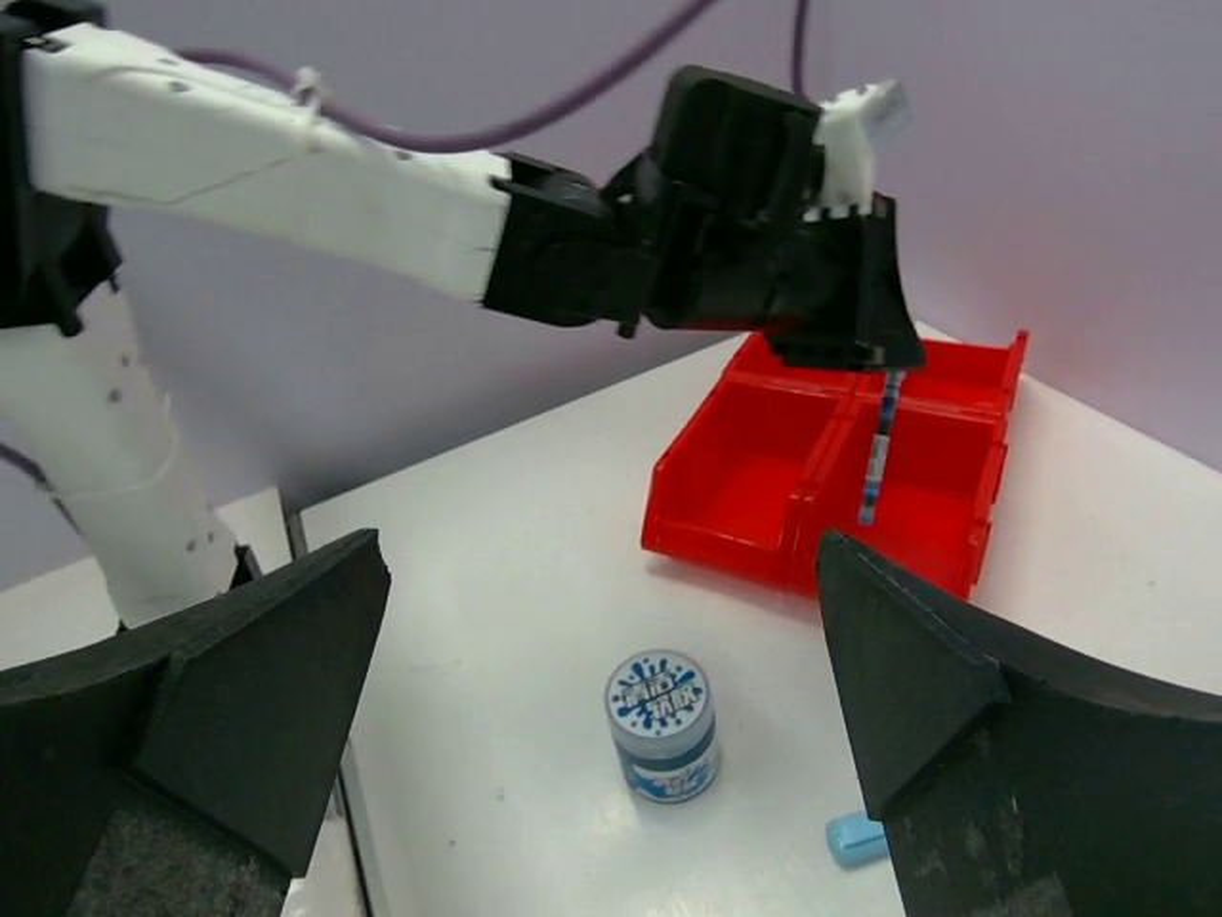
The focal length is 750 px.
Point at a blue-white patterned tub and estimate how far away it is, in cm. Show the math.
Location: (663, 726)
Endpoints: (649, 652), (679, 802)
Span in pixels = √((679 - 649)² + (802 - 652)²) = 153 px
Real span ≈ 9.0 cm
Depth = focal length × real span / span in pixels = 750 × 9.0 / 153 = 44.1 cm
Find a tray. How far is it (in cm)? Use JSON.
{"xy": [764, 480], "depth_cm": 67.0}
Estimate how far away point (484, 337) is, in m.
0.793
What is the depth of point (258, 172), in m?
0.299
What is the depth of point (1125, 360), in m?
0.639
